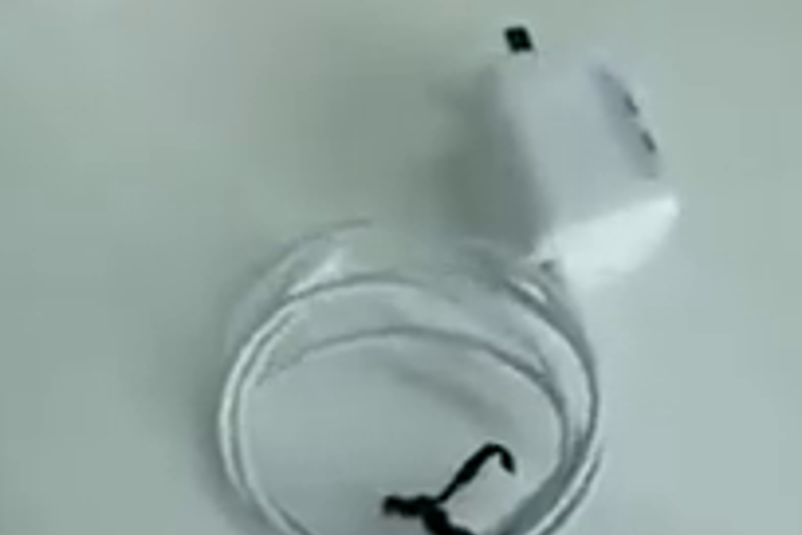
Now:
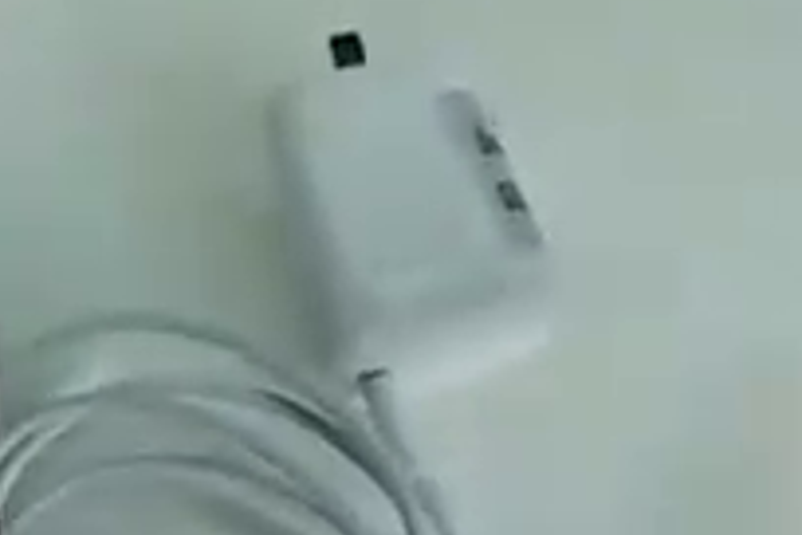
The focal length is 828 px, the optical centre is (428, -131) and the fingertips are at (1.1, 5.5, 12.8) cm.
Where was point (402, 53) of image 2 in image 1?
[558, 42]
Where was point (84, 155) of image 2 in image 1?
[286, 109]
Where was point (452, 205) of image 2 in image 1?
[606, 148]
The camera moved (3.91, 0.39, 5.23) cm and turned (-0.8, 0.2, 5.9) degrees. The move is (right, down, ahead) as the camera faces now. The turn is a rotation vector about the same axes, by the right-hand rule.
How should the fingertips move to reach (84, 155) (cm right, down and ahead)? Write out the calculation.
Match in image 1: (286, 109)
Lens distortion: too large to triangulate
Depth ≈ 15.4 cm
Right of the camera ≈ -7.1 cm
Down from the camera ≈ 5.9 cm
From the fingertips = (right, down, depth) - fingertips = (-7.1, 5.9, 15.4) - (1.1, 5.5, 12.8) = (-8.2, 0.4, 2.6) cm
Would closing now pinch that exact spot? no
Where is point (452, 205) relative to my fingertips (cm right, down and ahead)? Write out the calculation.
Match in image 1: (606, 148)
Lens distortion: too large to triangulate
Depth ≈ 11.1 cm
Right of the camera ≈ 0.3 cm
Down from the camera ≈ 4.8 cm
From the fingertips = (right, down, depth) - fingertips = (0.3, 4.8, 11.1) - (1.1, 5.5, 12.8) = (-0.8, -0.7, -1.7) cm
Would closing now pinch that exact spot? yes
